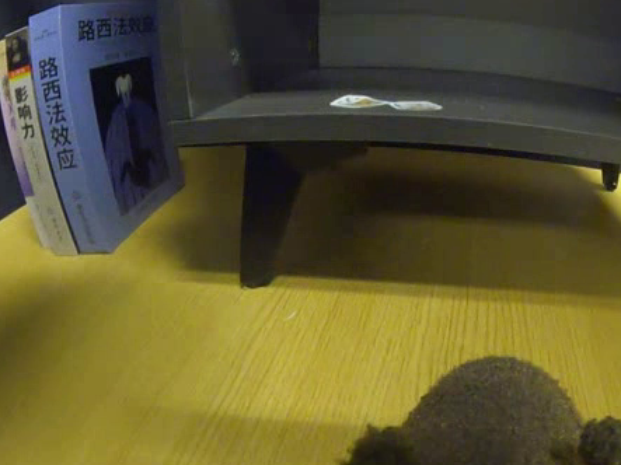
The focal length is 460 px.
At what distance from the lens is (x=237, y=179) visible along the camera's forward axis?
1.758 feet

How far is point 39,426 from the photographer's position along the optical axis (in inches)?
7.73

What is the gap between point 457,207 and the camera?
420 millimetres

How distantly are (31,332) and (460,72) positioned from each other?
1.501 ft

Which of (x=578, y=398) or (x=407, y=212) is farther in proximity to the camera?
(x=407, y=212)

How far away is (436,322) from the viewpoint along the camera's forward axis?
0.264 m

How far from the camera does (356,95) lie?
0.835 ft

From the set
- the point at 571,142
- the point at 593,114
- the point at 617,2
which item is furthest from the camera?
the point at 617,2

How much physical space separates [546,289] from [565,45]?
317mm

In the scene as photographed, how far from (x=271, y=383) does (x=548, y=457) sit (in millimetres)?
152

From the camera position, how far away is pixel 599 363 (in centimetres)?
21.6

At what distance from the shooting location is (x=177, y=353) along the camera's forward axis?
0.820 ft

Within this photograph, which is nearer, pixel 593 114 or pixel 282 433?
pixel 282 433

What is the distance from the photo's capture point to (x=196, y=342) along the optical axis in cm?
26.0

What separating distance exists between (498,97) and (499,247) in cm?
14.6

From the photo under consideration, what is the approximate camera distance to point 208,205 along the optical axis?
1.520ft

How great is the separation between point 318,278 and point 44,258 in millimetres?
269

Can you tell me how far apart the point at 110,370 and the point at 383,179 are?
355mm

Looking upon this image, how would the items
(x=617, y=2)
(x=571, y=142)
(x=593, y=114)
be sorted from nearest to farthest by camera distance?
(x=571, y=142) → (x=593, y=114) → (x=617, y=2)

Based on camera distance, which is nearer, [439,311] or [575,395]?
[575,395]

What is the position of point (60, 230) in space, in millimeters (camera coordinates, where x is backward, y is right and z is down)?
(-378, -228, -13)

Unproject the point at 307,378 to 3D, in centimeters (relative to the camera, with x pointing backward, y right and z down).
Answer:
(-22.6, -0.3, 8.6)

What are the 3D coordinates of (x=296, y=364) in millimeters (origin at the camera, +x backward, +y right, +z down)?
(-236, -9, 80)
